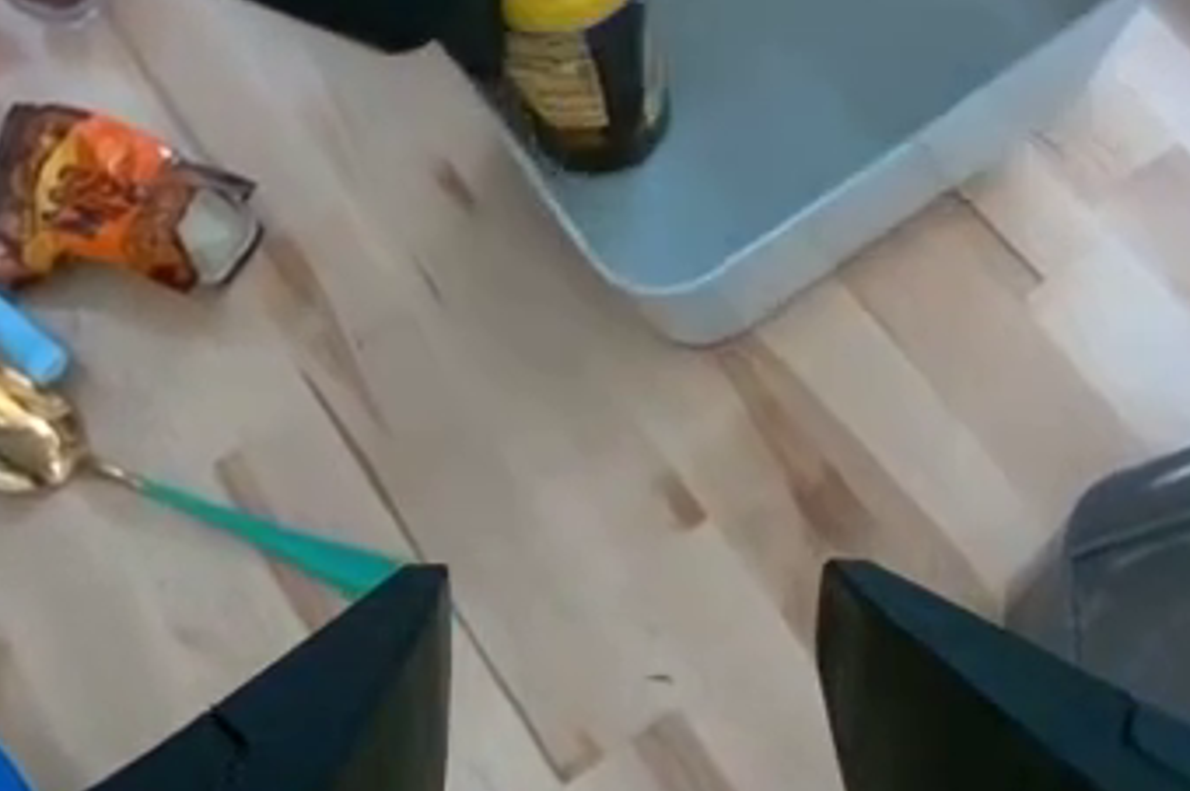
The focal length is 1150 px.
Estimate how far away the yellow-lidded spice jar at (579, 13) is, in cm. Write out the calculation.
True span ≈ 4.1 cm
Opposite edges: (505, 24), (640, 5)
Span in the image = sqrt((640 - 505)^2 + (24 - 5)^2) = 136 px
Depth = focal length * true span / span in the image = 1150 * 4.1 / 136 = 34.7 cm
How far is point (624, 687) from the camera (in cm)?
36.4
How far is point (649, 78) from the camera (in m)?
0.386
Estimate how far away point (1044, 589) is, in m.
0.314
